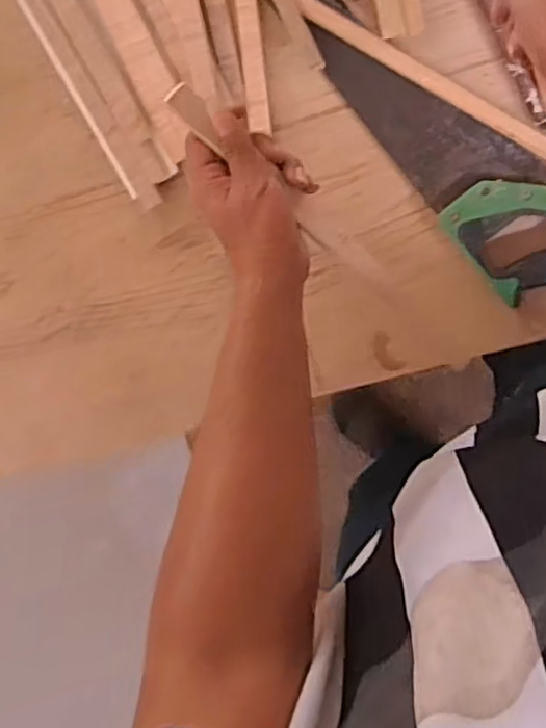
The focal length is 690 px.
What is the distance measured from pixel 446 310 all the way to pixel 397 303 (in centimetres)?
5.0

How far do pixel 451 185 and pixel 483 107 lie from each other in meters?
0.08

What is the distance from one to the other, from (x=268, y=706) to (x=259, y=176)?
31.6cm

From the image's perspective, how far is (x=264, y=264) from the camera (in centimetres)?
48.5

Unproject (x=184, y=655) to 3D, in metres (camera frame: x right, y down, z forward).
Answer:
(-0.044, 0.151, 0.429)

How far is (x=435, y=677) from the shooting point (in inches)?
13.37

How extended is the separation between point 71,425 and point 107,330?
0.372 feet

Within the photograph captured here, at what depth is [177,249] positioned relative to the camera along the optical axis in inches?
29.87

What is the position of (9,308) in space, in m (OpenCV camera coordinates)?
(-0.285, -0.071, 0.807)

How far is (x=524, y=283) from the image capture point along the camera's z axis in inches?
26.41

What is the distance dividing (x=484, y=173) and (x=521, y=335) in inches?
6.62

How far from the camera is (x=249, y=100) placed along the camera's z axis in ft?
2.24

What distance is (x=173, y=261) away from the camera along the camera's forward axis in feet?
2.50

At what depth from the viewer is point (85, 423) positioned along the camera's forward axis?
2.727 ft

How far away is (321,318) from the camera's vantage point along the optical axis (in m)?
0.76

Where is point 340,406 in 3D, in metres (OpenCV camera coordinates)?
(0.154, 0.077, 1.550)

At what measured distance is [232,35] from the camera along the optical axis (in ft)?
2.19
